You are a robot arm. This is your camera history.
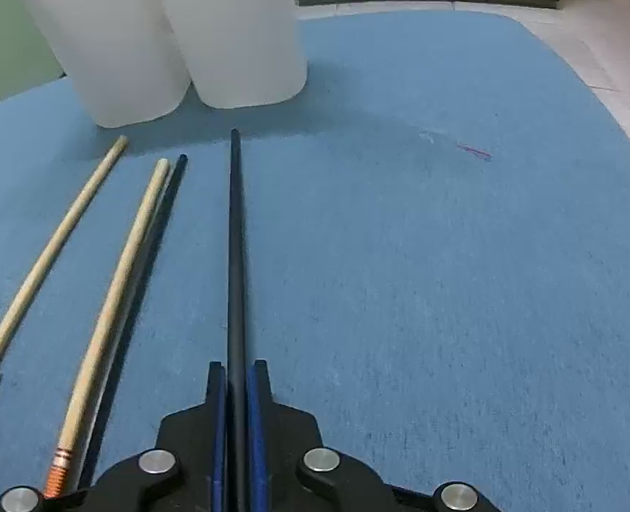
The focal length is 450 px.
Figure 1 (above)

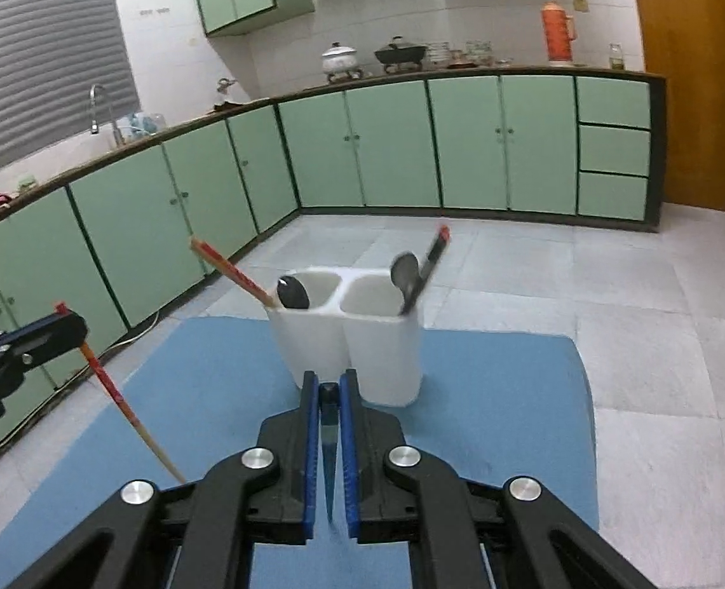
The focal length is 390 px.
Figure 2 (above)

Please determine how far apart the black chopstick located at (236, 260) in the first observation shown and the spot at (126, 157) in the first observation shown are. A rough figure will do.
About 118 millimeters.

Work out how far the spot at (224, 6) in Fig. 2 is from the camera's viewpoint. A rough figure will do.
About 1925 millimeters.

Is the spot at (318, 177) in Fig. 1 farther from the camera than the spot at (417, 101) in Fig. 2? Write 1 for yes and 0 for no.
0

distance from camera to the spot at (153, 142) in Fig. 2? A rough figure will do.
About 1437 millimeters.

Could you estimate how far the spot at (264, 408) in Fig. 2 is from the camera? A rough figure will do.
About 419 millimeters.

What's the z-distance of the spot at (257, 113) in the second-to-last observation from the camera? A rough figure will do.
About 238 millimeters.

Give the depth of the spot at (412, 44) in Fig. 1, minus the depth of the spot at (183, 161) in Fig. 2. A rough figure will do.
-1330 millimeters.

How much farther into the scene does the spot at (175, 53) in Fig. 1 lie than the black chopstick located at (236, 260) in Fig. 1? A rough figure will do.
About 68 millimeters.

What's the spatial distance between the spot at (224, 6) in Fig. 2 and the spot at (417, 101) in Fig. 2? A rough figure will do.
About 1483 millimeters.

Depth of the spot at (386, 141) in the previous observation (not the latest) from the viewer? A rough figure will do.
About 205 millimeters.

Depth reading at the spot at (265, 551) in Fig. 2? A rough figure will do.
About 268 millimeters.

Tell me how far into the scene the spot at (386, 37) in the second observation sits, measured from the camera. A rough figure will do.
About 2103 millimeters.

